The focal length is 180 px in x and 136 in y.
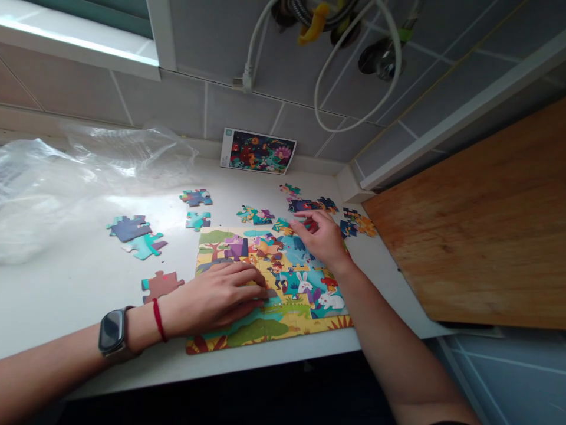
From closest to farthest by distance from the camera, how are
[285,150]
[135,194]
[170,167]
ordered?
[135,194] < [170,167] < [285,150]

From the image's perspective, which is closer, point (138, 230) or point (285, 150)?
point (138, 230)

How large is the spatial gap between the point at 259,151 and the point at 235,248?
0.313 metres

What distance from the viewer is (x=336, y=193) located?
0.558 m

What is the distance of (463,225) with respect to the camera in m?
0.361

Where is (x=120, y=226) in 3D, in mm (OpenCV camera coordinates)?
(-279, 33, 296)

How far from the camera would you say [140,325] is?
0.195 meters

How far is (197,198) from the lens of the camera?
37.8 centimetres

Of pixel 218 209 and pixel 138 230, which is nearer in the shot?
pixel 138 230

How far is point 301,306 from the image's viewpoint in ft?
1.039

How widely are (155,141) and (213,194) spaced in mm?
168

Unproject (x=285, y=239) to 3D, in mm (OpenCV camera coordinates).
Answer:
(5, 74, 387)

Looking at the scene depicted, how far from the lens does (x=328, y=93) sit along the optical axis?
0.354m

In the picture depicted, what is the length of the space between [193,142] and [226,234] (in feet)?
1.022

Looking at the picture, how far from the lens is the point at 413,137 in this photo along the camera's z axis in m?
0.388

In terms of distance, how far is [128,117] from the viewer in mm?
349

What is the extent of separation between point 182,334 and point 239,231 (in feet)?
0.685

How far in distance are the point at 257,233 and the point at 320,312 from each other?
20.7cm

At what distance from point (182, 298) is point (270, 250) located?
6.78 inches

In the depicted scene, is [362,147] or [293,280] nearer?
[293,280]

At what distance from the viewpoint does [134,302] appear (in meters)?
0.247

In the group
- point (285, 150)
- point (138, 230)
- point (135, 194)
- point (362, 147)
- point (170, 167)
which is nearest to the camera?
point (138, 230)

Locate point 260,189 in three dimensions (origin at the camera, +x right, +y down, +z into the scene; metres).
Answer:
(-0.057, -0.077, 0.458)
